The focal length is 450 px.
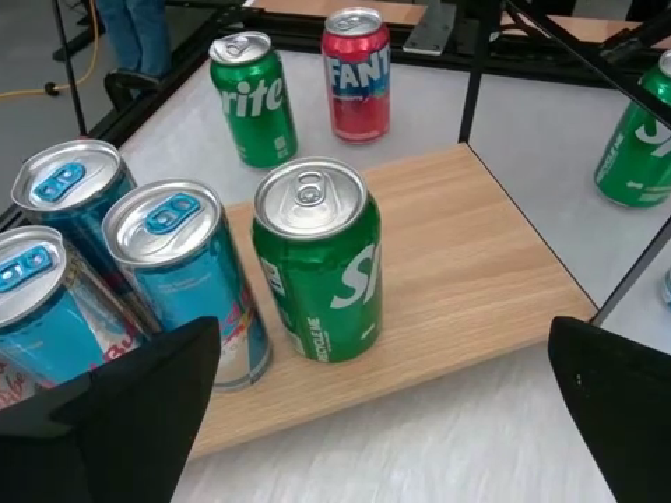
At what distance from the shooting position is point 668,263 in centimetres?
36.8

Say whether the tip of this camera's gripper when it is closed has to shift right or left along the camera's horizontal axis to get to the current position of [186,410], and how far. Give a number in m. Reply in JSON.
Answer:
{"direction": "left", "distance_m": 0.040}

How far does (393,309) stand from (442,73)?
384 millimetres

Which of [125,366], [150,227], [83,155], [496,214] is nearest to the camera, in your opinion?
[125,366]

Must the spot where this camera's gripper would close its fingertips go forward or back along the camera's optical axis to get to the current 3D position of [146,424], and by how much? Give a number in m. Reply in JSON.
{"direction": "back", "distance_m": 0.034}

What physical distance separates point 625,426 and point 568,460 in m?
0.247

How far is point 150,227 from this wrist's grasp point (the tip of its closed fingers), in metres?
0.129

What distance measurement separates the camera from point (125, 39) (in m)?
1.855

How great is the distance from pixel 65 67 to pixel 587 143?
279.9cm

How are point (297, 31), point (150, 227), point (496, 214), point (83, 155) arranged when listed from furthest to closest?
point (297, 31)
point (496, 214)
point (83, 155)
point (150, 227)

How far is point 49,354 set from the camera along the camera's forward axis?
0.630 ft

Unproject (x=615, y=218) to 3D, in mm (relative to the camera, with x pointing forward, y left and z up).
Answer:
(402, -252, 29)

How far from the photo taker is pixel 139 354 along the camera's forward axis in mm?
84

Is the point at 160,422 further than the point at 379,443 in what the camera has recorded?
No

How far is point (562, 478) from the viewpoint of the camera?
0.909ft

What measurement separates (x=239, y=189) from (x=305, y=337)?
249mm

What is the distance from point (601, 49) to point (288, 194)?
1.567 feet

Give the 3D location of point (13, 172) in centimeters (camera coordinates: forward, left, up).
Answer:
(193.2, 138.3, 33.8)

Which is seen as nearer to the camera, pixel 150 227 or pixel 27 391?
pixel 150 227

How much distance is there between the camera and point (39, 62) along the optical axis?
2524 millimetres

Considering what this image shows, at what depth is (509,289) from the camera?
31.1 centimetres

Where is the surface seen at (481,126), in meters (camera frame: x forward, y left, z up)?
(0.501, -0.162, 0.139)

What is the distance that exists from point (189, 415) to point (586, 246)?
38.6 centimetres

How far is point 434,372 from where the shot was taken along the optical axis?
281 millimetres

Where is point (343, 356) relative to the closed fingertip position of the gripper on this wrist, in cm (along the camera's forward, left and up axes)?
(17.1, 0.6, -4.5)

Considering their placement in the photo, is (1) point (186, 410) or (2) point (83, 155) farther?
(2) point (83, 155)

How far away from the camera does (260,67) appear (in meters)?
0.396
